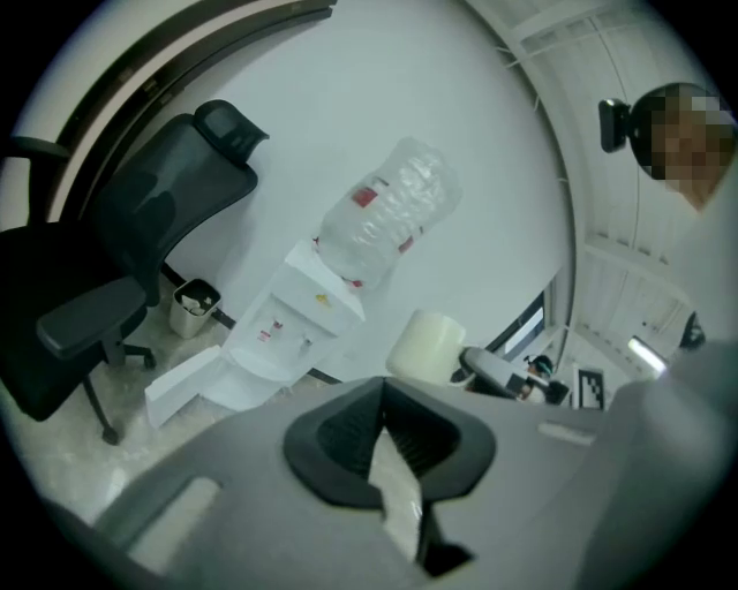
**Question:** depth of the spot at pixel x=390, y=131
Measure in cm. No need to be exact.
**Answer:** 63

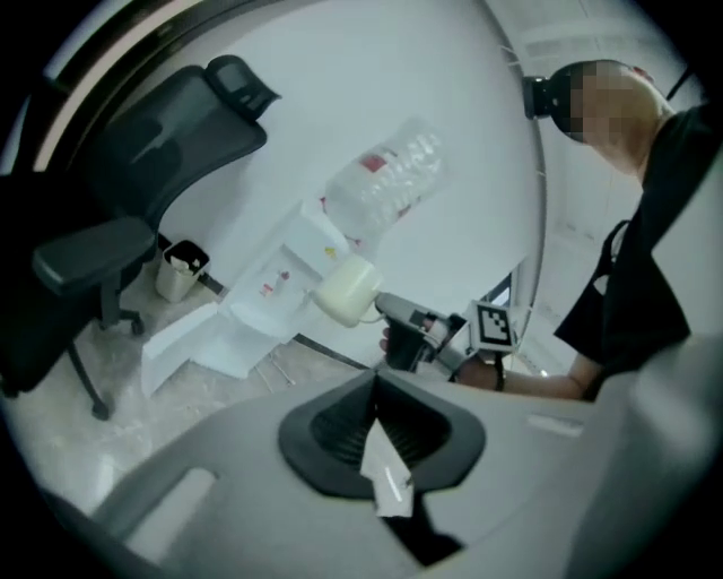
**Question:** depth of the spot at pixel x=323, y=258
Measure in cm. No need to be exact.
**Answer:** 47

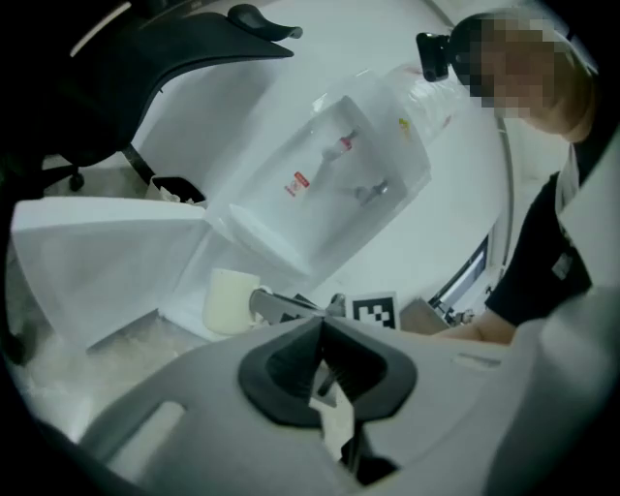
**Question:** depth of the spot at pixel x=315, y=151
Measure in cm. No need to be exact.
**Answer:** 23

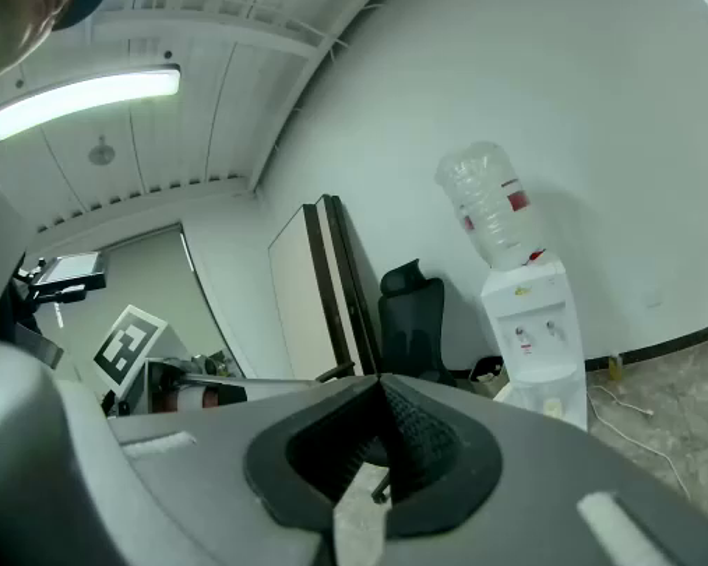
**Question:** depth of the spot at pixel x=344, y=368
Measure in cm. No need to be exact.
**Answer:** 113

